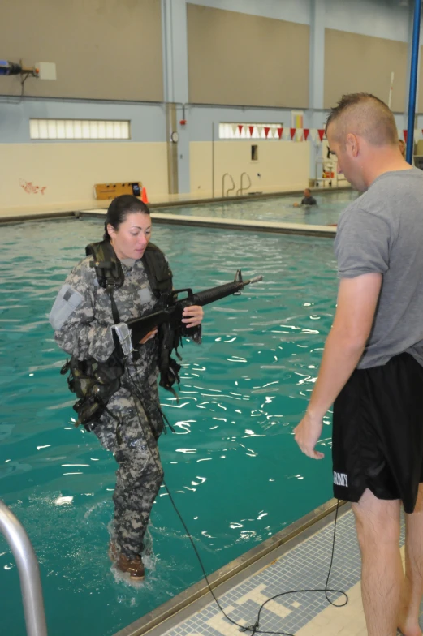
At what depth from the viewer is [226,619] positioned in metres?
2.56

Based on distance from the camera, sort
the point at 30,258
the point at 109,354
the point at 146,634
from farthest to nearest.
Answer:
the point at 30,258 → the point at 109,354 → the point at 146,634

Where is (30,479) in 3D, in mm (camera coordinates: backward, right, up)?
(-4520, -1234, -1098)

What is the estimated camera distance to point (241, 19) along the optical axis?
2580 cm

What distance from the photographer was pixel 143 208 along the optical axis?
315cm

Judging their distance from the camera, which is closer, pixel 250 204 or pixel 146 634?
pixel 146 634

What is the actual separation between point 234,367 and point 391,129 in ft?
14.8

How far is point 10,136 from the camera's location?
792 inches

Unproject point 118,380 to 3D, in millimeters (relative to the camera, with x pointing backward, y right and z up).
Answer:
(-3107, -434, -291)

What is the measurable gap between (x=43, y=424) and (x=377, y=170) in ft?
13.0

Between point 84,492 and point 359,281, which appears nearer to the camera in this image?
point 359,281

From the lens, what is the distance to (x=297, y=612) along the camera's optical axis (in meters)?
2.61

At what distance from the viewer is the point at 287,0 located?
27.5m

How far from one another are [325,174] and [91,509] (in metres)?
27.8

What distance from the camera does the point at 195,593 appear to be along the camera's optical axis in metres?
2.74

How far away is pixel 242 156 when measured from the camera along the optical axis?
2780cm

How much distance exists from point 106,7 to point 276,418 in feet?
65.6

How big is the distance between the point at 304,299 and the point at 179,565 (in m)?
5.92

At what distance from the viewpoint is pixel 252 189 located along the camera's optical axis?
28.0 m

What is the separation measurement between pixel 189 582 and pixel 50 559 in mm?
791

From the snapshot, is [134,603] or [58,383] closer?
[134,603]

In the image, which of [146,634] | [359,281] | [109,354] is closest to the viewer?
[359,281]

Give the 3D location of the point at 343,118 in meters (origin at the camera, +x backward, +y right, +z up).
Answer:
(-2.17, 0.43, 0.66)
